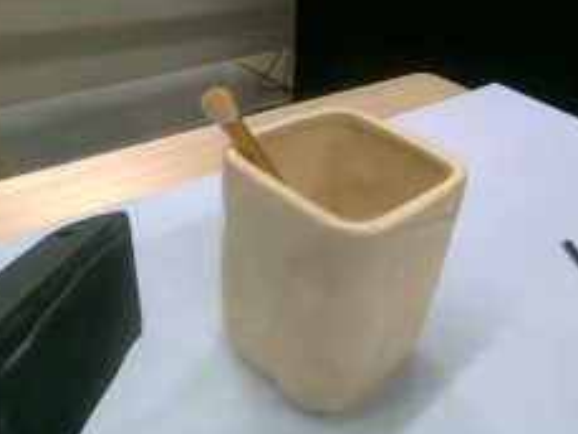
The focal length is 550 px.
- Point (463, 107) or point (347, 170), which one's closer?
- point (347, 170)
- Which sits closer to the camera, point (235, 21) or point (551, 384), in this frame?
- point (551, 384)
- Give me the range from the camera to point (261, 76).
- 210.6 cm
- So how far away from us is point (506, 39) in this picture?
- 120.2 cm
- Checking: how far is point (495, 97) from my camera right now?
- 59.4 cm
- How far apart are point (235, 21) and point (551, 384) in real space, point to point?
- 162.9 cm
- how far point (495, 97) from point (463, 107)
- 6.3 cm
